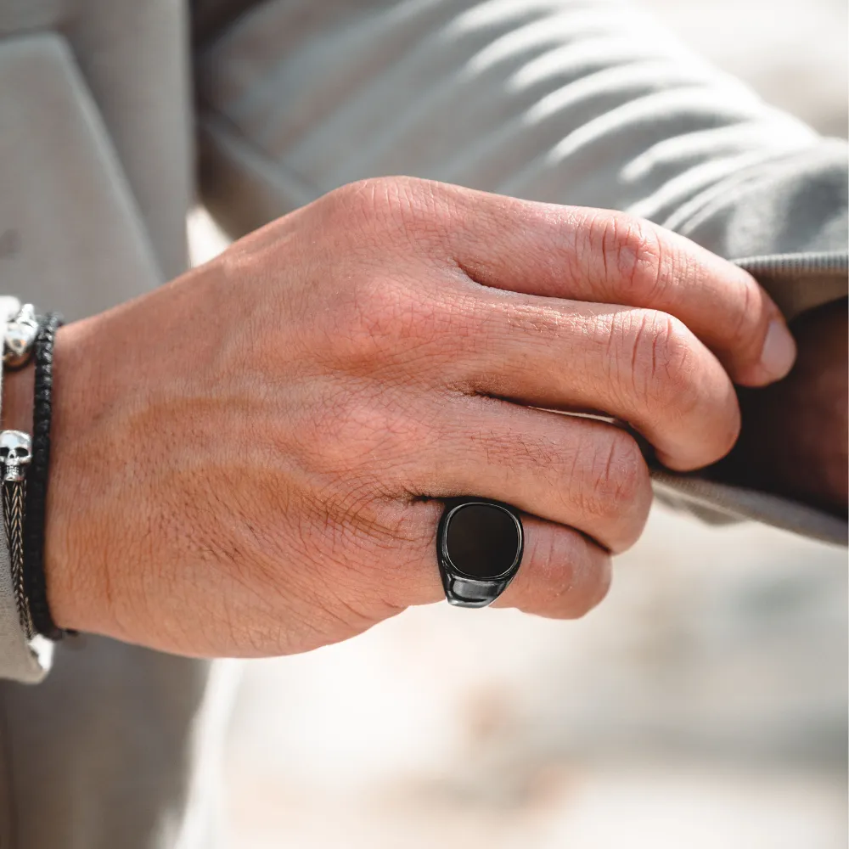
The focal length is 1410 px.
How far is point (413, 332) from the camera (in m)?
0.266
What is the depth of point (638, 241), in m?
0.271
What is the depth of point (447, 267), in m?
0.271
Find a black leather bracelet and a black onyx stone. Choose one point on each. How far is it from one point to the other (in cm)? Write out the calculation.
Black leather bracelet: at (39, 480), depth ~ 28.8 cm
Black onyx stone: at (482, 540), depth ~ 27.0 cm
Offset in the image plane ~ 9.1 cm
Depth offset = 28.8 - 27.0 = 1.8 cm
Straight-line distance = sqrt(offset in the image plane**2 + depth offset**2) = sqrt(9.1**2 + 1.8**2) = 9.3 cm
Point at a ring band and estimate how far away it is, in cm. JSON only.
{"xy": [478, 550], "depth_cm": 26.8}
